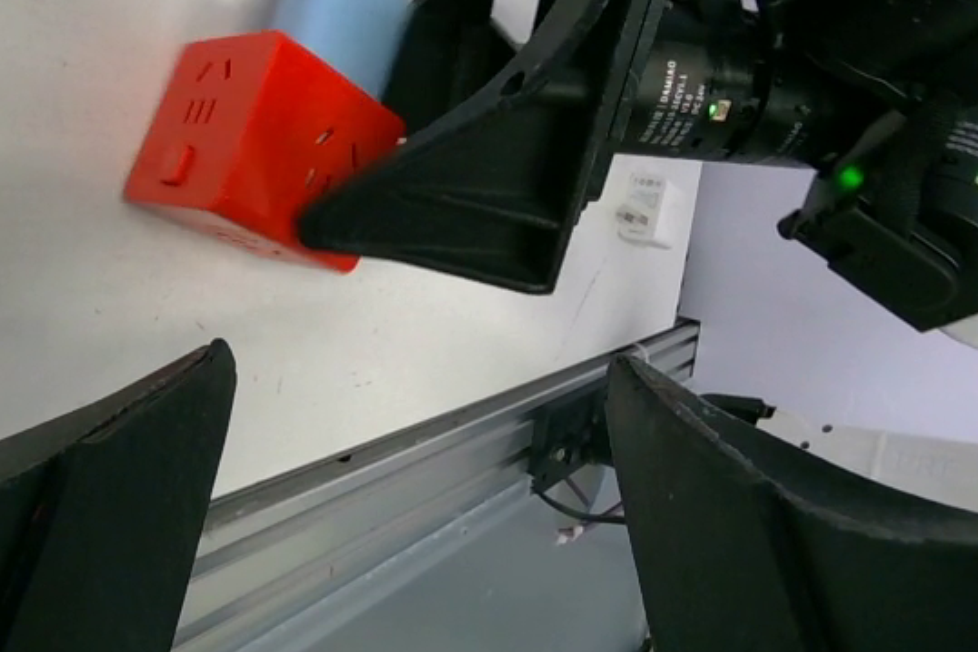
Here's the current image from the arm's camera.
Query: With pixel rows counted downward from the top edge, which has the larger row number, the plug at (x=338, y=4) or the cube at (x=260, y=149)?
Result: The cube.
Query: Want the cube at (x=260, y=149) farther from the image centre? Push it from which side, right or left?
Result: Right.
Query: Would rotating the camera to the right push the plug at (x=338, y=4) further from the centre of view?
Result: Yes.
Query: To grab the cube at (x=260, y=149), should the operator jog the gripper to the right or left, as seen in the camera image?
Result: Left.
